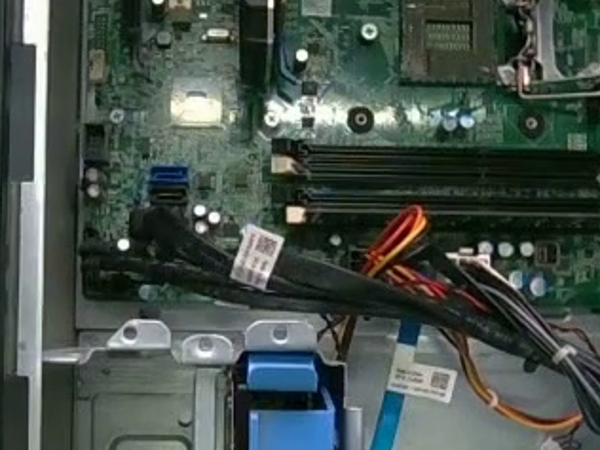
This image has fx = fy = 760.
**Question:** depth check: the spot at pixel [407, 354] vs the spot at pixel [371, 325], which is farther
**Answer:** The more distant is the spot at pixel [371, 325].

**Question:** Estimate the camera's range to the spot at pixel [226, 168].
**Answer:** Looks like 33.0 centimeters.

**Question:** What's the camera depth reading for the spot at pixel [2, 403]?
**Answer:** Its depth is about 16.1 centimeters.

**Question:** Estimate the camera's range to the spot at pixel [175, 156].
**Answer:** The spot at pixel [175, 156] sits about 32.8 centimeters away.

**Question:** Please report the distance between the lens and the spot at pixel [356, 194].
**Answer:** Maybe 32.4 centimeters.

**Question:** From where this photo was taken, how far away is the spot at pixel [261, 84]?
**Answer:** 31.2 centimeters, roughly.

